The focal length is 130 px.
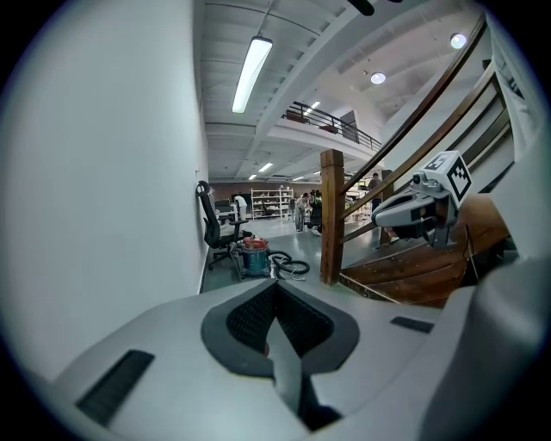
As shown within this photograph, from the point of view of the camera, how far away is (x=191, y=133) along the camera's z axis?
1.122m

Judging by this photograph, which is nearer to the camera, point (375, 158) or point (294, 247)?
point (375, 158)

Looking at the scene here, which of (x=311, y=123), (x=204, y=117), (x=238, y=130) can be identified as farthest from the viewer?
(x=311, y=123)

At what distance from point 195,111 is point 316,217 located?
3643 millimetres

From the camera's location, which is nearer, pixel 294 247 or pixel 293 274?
pixel 293 274

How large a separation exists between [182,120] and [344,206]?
62.29 inches

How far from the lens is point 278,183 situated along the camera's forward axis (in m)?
5.606

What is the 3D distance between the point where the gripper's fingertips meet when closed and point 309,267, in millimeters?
1650

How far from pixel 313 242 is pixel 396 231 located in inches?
103.09

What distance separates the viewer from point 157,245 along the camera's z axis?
0.455 metres

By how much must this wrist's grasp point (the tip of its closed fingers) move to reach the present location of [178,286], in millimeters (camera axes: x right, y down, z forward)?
(-568, 339, 481)

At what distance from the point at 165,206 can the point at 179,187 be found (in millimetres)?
330

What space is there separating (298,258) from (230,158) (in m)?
3.991

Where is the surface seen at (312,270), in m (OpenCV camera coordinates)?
(0.475, 0.670, 1.577)

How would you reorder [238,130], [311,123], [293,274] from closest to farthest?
[293,274]
[238,130]
[311,123]

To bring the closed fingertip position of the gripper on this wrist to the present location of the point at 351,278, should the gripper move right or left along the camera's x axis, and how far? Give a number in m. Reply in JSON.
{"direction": "right", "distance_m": 0.740}

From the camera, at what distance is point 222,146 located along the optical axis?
3565 mm

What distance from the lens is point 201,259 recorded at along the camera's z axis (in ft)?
4.780

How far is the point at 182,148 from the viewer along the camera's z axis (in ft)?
2.876

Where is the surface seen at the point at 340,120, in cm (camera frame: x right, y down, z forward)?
(233.1, -356.2, 375.4)

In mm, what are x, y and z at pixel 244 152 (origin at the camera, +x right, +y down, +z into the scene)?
(-1062, -2230, 4087)

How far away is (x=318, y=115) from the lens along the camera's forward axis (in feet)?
11.447

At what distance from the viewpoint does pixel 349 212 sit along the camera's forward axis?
1.006 m

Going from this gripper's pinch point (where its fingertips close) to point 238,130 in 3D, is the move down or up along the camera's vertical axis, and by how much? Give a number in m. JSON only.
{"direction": "up", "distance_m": 2.061}

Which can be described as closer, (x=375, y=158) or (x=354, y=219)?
(x=375, y=158)

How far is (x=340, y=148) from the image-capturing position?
3621 mm

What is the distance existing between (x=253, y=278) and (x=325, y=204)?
1137mm
